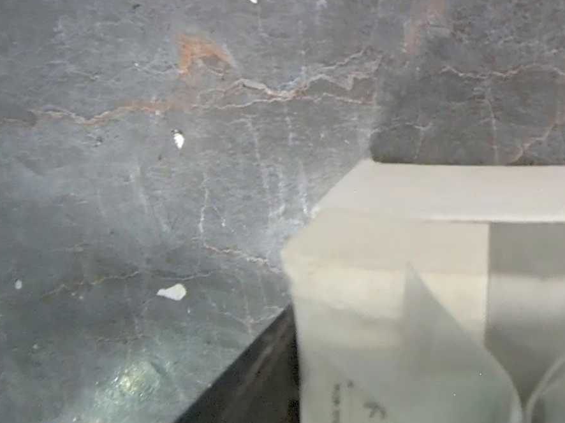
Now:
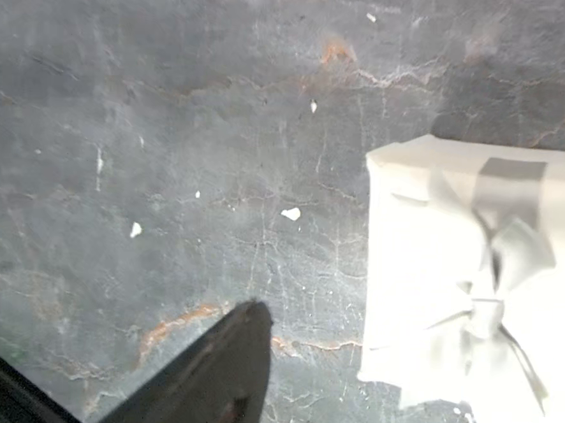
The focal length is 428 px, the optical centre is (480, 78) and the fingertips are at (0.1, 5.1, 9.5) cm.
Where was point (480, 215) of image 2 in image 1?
[502, 356]
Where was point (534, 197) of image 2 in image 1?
out of view
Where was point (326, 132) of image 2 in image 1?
[205, 175]
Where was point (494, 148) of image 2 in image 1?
[467, 177]
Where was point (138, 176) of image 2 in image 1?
out of view
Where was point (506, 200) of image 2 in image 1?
[543, 320]
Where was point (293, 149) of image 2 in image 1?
[157, 204]
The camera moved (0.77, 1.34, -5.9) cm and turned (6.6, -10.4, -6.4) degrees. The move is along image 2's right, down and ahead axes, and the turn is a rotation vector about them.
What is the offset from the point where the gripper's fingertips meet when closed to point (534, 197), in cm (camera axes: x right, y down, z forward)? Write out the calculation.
Same point in image 1: out of view, so can't triangulate
Depth ≈ 12.9 cm
Right of the camera ≈ 1.6 cm
Down from the camera ≈ 3.3 cm
From the fingertips = (right, down, depth) − fingertips = (1.6, 3.3, 12.9) − (0.1, 5.1, 9.5) = (1.5, -1.8, 3.4) cm
Would closing now pinch that exact spot? no
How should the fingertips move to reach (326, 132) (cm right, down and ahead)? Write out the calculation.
Same point in image 1: (205, 175)
Lens distortion: small
With the camera's turn undone = (205, 175) rotated by (-6.6, 10.4, 6.4) degrees = (288, 191)
Shift in y = 191 − 132 = 59 px
Pixels from centre = 191 − 78 = 113 px
Depth = (focal length × move down − pixels from centre × move ahead) ÷ shift = (428 × 1.34 − 113 × (-5.9)) ÷ 59 = (573.52 − (-666.7)) ÷ 59 = 1240.22 ÷ 59 = 21.0 cm
Right of the camera ≈ -7.5 cm
Down from the camera ≈ 2.5 cm
From the fingertips = (right, down, depth) − fingertips = (-7.5, 2.5, 21.0) − (0.1, 5.1, 9.5) = (-7.6, -2.6, 11.5) cm
Would closing now pinch that exact spot? no
